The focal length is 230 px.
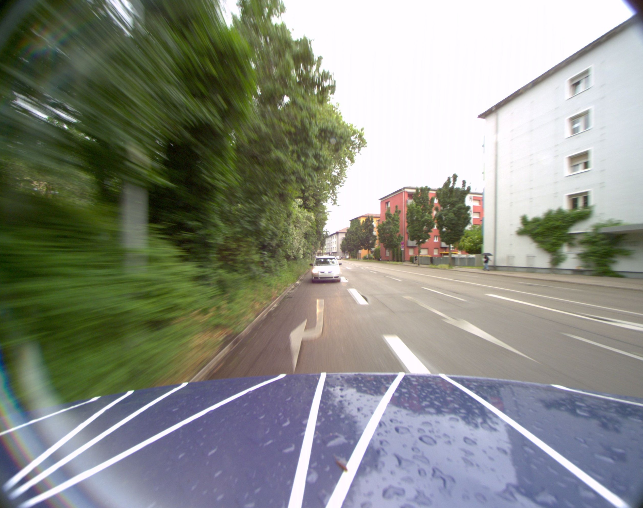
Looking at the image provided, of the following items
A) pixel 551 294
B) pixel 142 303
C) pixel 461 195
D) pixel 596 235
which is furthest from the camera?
pixel 461 195

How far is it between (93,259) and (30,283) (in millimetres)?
549

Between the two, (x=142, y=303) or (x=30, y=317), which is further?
(x=142, y=303)

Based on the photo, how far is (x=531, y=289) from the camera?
33.5ft

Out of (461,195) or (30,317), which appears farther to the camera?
(461,195)

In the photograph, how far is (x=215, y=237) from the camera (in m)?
4.82

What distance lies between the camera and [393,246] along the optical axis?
151ft

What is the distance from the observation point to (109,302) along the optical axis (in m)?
2.18

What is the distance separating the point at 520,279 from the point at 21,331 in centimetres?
2087

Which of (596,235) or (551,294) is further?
(596,235)

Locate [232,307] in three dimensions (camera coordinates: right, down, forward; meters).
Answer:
(-2.11, 1.26, 5.51)

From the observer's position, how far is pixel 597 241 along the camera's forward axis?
14.7 metres

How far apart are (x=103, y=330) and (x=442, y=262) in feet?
114

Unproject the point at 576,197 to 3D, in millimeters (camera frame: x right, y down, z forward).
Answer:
(18106, -3992, 16230)

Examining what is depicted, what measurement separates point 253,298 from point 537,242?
2248 centimetres

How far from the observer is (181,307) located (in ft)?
9.59

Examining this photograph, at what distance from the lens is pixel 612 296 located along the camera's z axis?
8.76 metres

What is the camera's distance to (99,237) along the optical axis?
97.7 inches

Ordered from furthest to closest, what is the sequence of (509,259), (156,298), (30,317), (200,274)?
(509,259), (200,274), (156,298), (30,317)

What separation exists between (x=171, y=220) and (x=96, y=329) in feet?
9.68

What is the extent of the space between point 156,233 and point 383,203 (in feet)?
181

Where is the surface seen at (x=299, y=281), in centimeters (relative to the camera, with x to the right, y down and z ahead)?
(-139, 181, 1485)

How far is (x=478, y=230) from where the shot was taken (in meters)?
39.7
